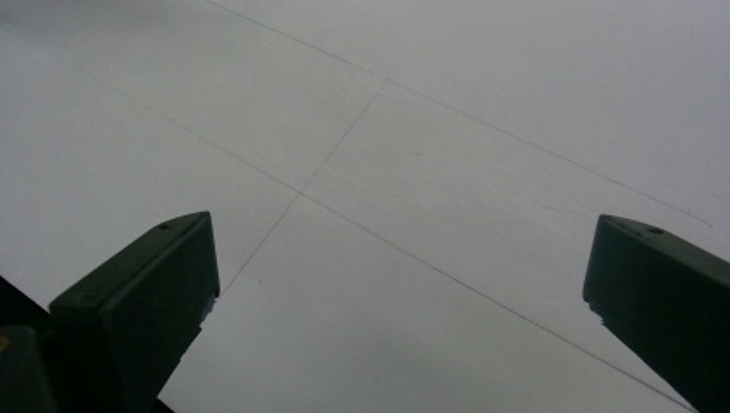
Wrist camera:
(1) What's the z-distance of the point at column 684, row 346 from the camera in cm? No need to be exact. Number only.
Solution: 7
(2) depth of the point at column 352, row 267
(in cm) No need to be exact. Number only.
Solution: 18
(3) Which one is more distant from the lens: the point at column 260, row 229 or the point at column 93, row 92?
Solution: point at column 93, row 92
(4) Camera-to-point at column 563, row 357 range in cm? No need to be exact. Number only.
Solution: 16
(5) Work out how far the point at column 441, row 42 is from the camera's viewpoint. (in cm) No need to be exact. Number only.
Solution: 25
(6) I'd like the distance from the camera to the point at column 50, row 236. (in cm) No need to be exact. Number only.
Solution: 18
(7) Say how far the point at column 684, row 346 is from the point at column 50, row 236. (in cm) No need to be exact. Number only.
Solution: 24
